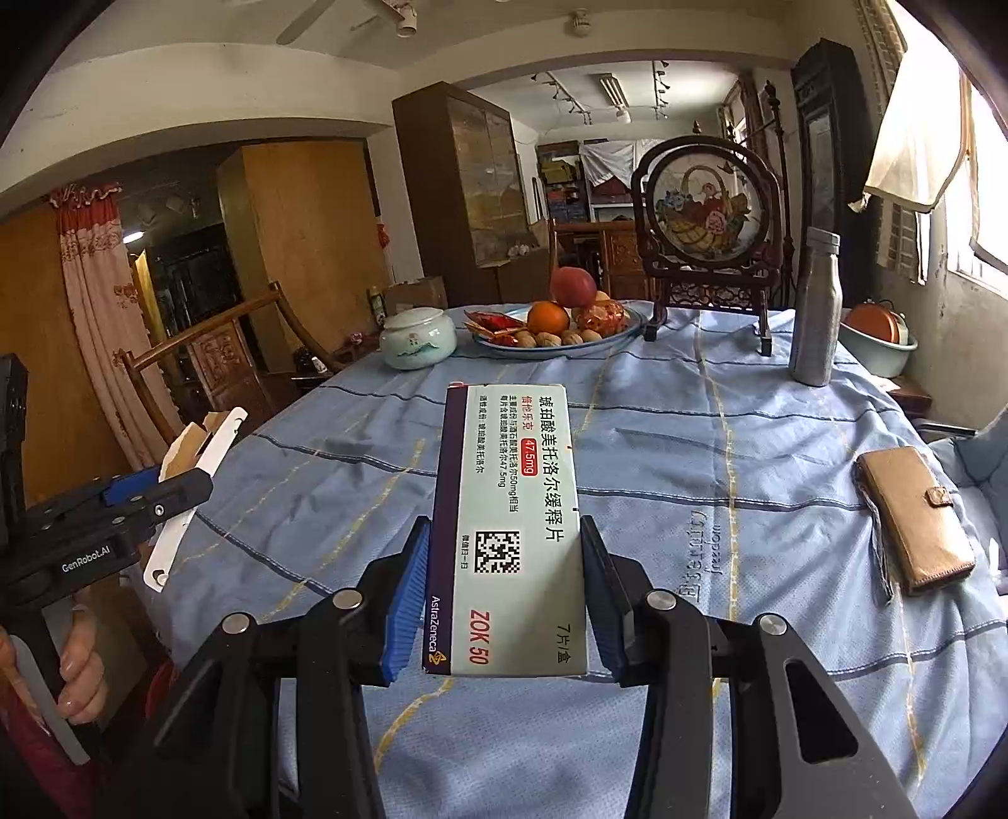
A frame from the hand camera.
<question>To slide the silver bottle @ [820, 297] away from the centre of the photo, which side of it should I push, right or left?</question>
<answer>left</answer>
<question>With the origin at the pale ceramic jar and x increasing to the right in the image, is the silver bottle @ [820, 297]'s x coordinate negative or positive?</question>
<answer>positive</answer>
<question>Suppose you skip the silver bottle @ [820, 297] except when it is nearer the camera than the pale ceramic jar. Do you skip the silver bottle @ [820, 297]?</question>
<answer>no</answer>
